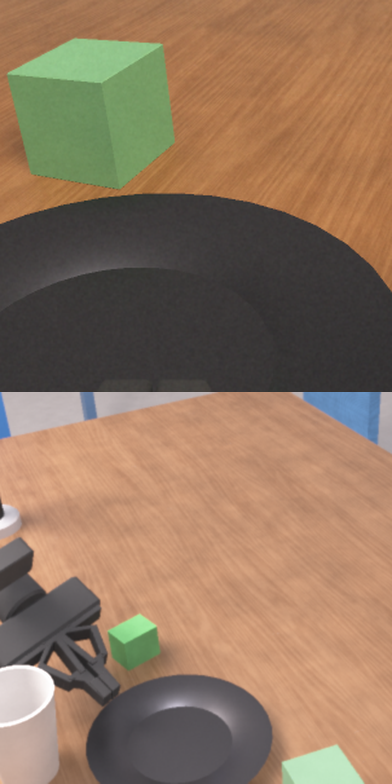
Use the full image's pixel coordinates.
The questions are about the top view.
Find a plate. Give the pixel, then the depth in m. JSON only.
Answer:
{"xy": [88, 321], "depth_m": 0.254}

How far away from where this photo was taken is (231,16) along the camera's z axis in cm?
60.1

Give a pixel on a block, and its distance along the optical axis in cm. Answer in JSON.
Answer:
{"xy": [93, 110], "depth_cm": 33.1}

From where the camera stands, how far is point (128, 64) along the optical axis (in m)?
0.340

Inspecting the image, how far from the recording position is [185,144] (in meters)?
0.387

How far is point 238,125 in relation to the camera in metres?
0.402

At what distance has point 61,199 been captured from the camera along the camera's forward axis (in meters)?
0.345

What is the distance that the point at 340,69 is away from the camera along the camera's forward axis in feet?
1.525

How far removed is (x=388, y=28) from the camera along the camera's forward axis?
531mm

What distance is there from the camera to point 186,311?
0.832 feet
